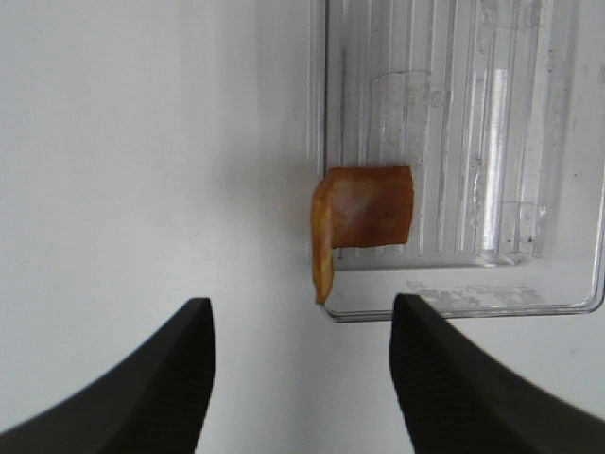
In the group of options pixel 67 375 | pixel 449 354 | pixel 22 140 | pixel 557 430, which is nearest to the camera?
pixel 557 430

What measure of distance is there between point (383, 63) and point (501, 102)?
6.7 cm

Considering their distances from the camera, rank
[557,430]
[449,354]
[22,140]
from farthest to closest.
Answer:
[22,140] → [449,354] → [557,430]

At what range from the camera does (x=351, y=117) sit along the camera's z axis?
0.243m

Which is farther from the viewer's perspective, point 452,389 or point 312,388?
point 312,388

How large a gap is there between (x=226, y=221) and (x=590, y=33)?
8.45 inches

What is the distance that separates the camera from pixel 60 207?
0.239 m

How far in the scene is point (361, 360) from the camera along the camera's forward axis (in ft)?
0.881

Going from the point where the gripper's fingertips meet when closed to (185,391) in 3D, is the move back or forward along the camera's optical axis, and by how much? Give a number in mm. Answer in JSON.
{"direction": "back", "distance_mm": 27}

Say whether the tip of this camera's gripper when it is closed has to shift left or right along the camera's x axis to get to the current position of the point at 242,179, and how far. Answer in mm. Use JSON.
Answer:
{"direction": "left", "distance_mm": 30}

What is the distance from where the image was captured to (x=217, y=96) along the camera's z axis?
0.236 metres

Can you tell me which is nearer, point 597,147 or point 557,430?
point 557,430

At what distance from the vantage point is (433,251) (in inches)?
10.25

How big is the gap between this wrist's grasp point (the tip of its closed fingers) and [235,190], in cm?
13.5

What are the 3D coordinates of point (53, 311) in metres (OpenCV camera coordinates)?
(-0.130, 0.055, 0.247)

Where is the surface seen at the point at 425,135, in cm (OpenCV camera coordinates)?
(6.6, -3.8, 24.8)

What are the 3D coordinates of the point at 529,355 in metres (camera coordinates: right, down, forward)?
(0.135, 0.088, 0.278)

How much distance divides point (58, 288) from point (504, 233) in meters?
0.242

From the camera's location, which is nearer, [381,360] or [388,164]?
[388,164]

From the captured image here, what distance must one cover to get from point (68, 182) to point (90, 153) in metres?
0.018

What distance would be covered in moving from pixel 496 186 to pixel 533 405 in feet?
0.665

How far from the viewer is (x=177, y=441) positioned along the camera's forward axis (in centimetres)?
8.9

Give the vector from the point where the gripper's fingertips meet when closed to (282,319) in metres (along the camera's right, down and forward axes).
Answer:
(-0.010, 0.031, 0.139)

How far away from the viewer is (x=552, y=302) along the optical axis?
273 mm

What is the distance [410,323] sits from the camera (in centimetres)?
10.2

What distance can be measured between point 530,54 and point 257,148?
0.150 metres

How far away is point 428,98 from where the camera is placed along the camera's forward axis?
9.63 inches
